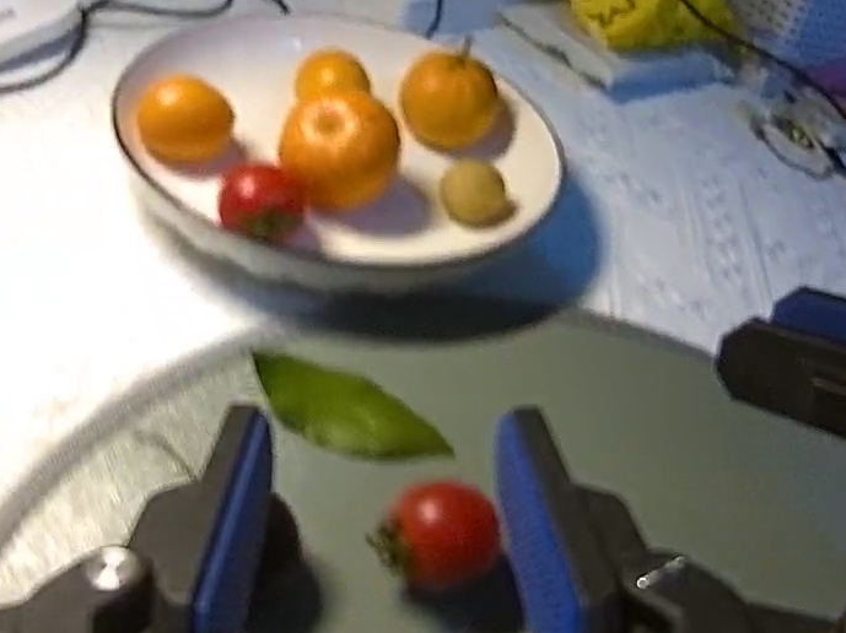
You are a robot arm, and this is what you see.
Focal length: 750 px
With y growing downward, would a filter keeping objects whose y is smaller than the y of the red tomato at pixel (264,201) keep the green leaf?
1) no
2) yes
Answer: 1
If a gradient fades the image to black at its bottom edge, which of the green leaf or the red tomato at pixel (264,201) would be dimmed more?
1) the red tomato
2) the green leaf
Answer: 2
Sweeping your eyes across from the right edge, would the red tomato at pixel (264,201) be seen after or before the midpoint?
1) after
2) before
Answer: 1
